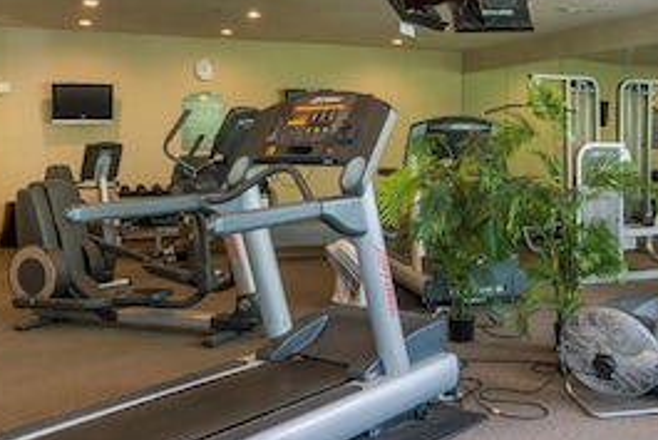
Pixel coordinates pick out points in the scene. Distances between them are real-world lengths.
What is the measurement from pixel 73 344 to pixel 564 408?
3.27 metres

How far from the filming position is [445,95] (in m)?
12.6

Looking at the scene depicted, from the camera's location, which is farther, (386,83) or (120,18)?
(386,83)

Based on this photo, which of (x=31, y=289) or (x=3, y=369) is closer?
(x=3, y=369)

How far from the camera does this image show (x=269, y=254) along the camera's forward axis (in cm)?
388

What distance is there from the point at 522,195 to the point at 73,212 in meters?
2.58

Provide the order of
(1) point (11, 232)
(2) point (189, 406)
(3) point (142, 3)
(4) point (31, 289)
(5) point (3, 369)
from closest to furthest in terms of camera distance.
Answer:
(2) point (189, 406), (5) point (3, 369), (4) point (31, 289), (3) point (142, 3), (1) point (11, 232)

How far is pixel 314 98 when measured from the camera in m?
3.39

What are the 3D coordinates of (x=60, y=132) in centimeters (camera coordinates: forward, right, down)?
(1093, -337, -116)

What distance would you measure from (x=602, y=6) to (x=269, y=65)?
519cm

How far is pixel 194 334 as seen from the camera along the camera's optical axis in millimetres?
5484

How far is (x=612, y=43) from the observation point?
898 cm

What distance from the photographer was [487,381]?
411cm

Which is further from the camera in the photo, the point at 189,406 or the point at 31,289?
the point at 31,289

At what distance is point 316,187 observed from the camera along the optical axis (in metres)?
11.5

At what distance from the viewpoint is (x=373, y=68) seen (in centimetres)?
1200

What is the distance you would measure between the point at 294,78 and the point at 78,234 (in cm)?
611

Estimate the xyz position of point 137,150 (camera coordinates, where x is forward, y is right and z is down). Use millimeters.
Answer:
(11197, -2488, -969)

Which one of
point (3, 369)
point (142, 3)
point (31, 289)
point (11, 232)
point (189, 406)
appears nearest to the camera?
point (189, 406)

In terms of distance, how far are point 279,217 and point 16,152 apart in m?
9.18

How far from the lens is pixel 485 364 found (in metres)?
4.46

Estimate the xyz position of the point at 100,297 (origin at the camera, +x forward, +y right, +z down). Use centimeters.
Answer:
(572, -150, 51)

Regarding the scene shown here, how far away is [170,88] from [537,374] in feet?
27.0
